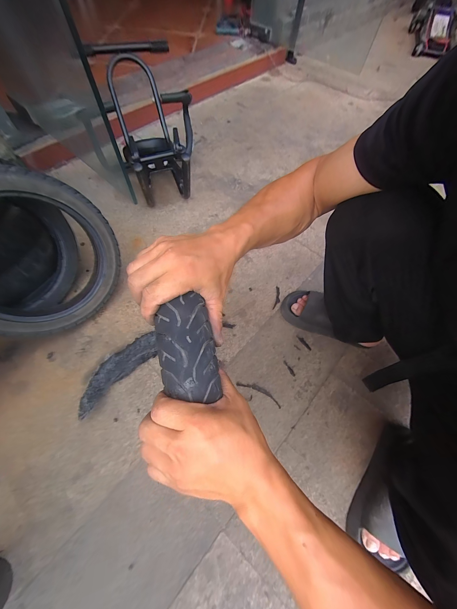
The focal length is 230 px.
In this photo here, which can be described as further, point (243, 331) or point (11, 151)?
point (11, 151)

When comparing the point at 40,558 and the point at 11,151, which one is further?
the point at 11,151

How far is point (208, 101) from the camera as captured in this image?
1.10 m

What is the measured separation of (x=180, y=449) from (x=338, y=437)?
1.508ft

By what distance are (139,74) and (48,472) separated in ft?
4.45

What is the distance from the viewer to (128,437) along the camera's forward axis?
0.49 metres

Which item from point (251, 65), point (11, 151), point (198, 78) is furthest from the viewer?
point (251, 65)

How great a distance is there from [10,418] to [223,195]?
86.1cm

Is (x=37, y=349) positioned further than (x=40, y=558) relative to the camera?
Yes

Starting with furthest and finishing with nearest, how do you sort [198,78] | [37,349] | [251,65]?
[251,65] > [198,78] > [37,349]

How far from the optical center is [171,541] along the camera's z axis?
42.3 centimetres

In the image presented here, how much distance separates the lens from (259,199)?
31.5cm

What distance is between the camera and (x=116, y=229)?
73.2 centimetres

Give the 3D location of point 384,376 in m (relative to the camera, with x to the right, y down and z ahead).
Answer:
(0.306, 0.142, 0.450)

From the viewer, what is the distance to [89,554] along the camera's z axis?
41.1cm

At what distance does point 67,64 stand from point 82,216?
2.205 ft

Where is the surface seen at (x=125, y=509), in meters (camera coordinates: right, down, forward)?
(-0.199, 0.395, 0.441)

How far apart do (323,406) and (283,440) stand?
0.12 meters

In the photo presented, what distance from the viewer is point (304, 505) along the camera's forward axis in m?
0.19

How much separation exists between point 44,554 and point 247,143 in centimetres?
136.0

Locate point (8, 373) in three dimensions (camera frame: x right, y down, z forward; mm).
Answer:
(-517, 162, 539)

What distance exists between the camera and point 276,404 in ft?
1.76

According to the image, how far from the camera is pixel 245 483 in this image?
0.20 metres
